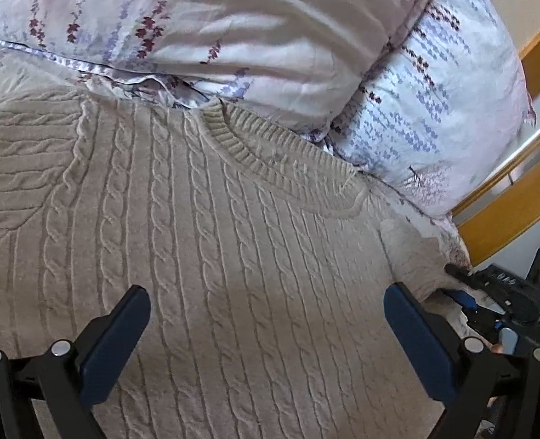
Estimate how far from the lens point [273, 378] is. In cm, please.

about 14.1 cm

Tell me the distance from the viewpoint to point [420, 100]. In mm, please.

about 327 mm

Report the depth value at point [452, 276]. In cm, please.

about 29.5 cm

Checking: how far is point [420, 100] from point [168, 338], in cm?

about 39.6 cm

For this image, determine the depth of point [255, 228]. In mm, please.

about 203 mm

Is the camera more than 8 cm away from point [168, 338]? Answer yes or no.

yes

